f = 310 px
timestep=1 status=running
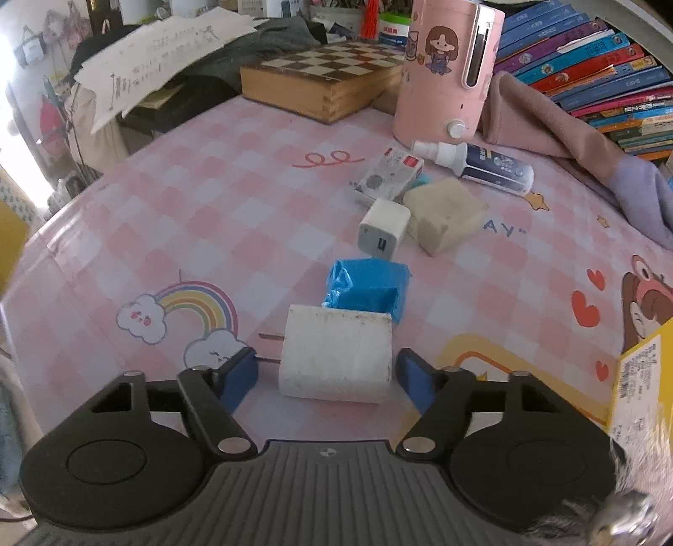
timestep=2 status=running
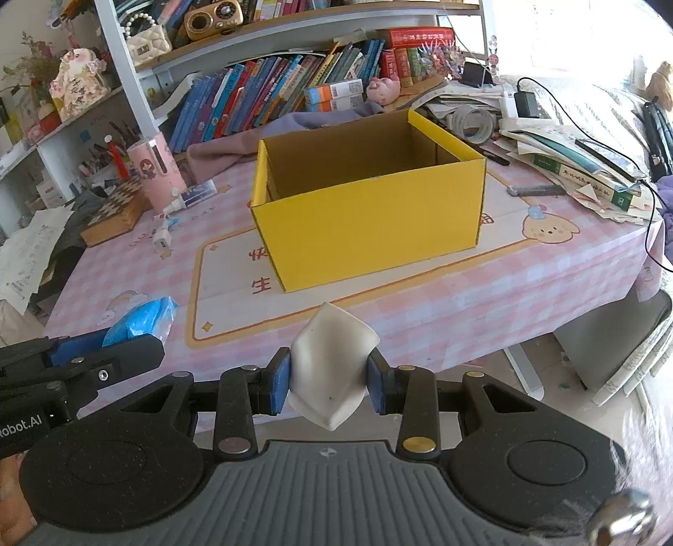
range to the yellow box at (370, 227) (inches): 12.2
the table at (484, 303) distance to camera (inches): 12.8
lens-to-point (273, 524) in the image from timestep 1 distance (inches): 1.4
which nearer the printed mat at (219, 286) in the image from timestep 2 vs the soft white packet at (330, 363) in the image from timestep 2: soft white packet
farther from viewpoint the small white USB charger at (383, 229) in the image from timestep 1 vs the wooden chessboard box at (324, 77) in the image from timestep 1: wooden chessboard box
